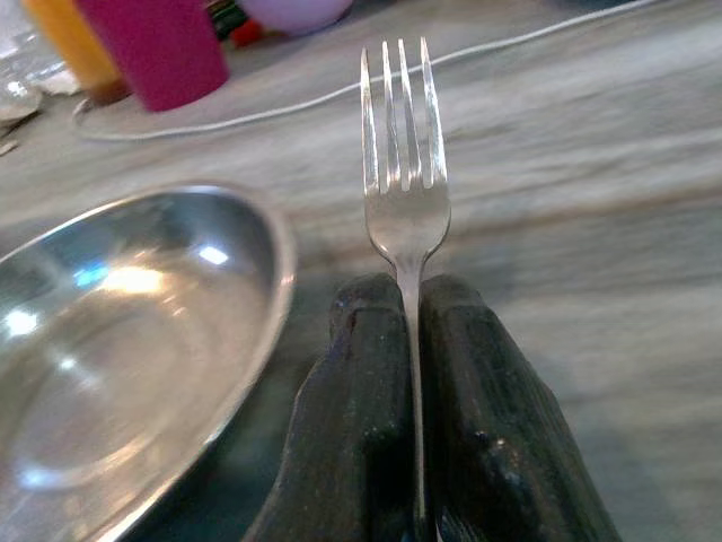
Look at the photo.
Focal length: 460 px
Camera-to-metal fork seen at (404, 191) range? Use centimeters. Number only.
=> 13.6
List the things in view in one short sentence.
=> A fork, a shiny metal bowl, dark gripper fingers, a white cord, a magenta cup-like object, an orange object and a light purple rounded object are on or above a grey streaked surface.
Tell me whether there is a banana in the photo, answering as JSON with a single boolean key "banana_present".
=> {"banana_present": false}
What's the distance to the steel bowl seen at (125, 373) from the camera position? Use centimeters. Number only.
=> 15.7
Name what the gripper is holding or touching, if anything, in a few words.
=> A metal fork
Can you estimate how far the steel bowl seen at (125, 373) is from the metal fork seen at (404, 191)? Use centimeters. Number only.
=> 11.3
